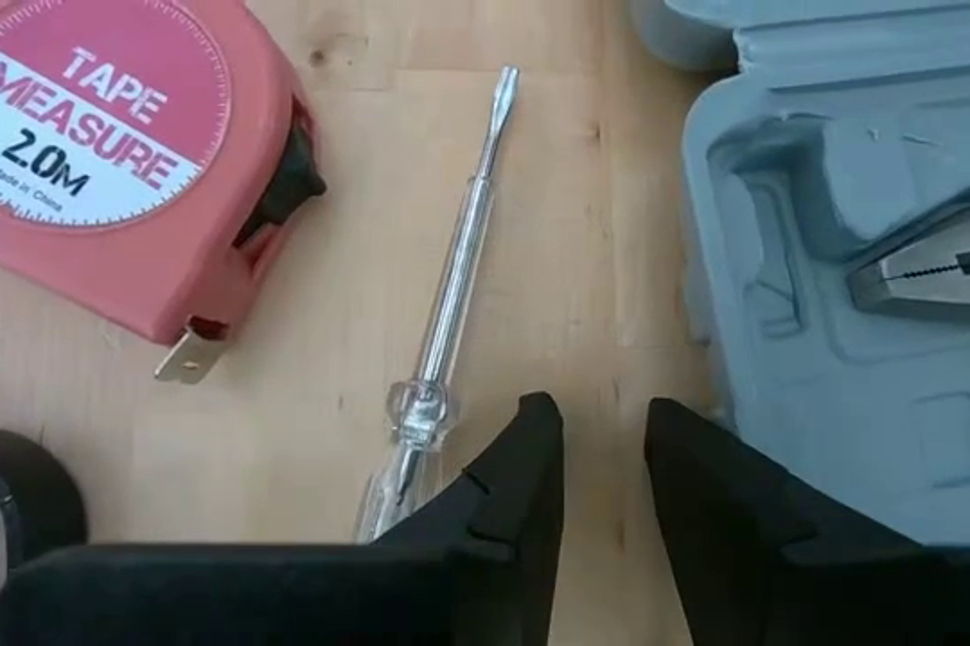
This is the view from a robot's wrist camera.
How far are the tips of the gripper jaws from the pink tape measure @ <149, 173> (centimeters)? No need to be exact.

The gap is 9 cm.

